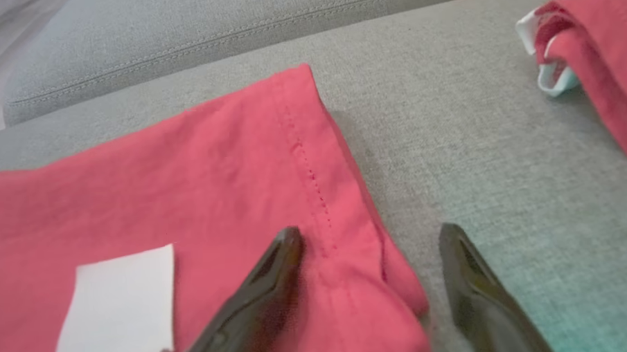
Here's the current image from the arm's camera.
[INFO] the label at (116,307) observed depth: 9.8 centimetres.
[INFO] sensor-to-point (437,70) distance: 15.9 centimetres.
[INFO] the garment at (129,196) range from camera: 12.3 centimetres.
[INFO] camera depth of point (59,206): 12.5 centimetres.
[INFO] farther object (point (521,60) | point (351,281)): Point (521,60).
